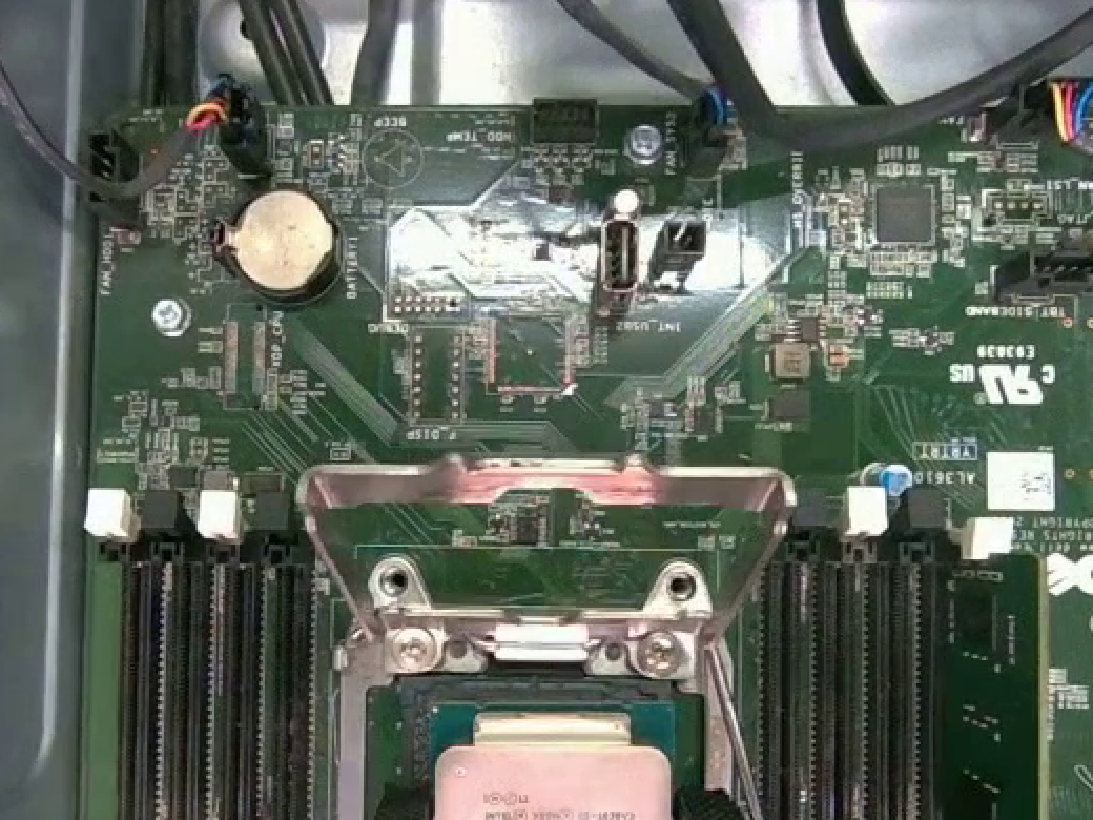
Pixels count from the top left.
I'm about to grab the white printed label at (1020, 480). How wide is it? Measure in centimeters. 1.3
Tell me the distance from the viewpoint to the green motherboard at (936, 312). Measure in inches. 6.5
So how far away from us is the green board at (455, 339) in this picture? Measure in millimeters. 167
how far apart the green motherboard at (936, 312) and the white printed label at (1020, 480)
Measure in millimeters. 37
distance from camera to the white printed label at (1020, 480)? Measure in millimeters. 163
